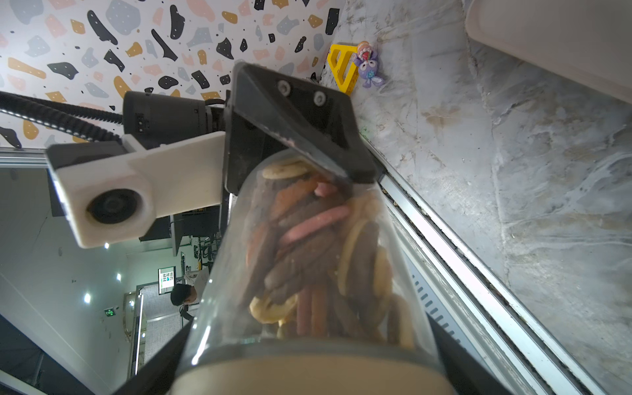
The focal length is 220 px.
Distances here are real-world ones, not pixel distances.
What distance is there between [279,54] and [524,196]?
0.604 m

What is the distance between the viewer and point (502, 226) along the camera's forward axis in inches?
10.76

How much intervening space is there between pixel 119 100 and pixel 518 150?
77.6 centimetres

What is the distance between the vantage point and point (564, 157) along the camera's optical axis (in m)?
0.226

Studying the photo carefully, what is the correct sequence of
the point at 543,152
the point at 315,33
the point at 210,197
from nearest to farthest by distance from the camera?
1. the point at 210,197
2. the point at 543,152
3. the point at 315,33

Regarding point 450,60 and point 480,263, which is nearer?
point 480,263

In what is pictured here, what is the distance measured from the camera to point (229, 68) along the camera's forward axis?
1.909ft

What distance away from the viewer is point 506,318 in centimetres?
27.2

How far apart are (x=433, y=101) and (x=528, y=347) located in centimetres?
31.9

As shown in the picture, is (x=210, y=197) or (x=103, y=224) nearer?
(x=103, y=224)

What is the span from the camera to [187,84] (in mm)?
568

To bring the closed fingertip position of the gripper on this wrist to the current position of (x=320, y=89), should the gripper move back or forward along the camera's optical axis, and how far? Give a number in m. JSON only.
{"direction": "forward", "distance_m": 0.020}

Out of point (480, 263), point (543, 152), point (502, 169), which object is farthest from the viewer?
point (480, 263)

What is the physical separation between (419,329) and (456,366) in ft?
0.048

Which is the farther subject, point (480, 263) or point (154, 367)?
point (480, 263)

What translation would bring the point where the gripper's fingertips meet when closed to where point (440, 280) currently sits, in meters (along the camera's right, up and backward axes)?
(0.198, -0.070, -0.244)

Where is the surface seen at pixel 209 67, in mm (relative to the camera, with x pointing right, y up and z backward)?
(-259, 306, -564)

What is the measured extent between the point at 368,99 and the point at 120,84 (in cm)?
57.0

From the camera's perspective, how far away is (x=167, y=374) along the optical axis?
66 millimetres

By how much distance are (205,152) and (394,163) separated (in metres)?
0.352

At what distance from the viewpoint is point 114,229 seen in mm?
106

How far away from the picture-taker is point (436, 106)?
1.104 feet

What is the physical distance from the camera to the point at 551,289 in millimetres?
238

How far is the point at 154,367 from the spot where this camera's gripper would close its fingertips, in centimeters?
5.6

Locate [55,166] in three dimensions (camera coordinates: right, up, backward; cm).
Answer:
(-10.6, 1.1, -9.1)

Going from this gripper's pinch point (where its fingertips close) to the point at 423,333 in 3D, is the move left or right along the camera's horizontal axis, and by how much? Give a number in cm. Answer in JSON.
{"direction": "right", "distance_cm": 3.3}

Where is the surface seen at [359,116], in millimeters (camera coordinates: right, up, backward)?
(106, 162, -482)
